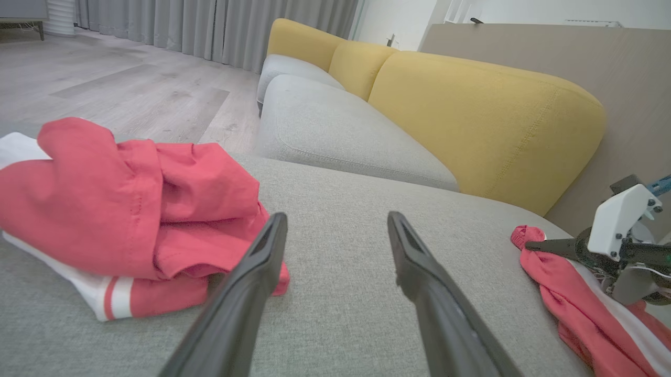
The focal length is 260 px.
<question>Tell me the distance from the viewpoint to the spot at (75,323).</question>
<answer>Looks like 13 centimetres.</answer>
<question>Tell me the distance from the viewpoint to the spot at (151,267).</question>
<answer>Looks like 14 centimetres.</answer>
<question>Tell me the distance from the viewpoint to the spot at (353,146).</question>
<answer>Looks like 64 centimetres.</answer>
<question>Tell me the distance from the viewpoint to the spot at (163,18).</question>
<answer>Looks like 271 centimetres.</answer>
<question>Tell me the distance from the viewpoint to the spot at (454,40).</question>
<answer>Looks like 140 centimetres.</answer>
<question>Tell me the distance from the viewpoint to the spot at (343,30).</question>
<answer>Looks like 321 centimetres.</answer>
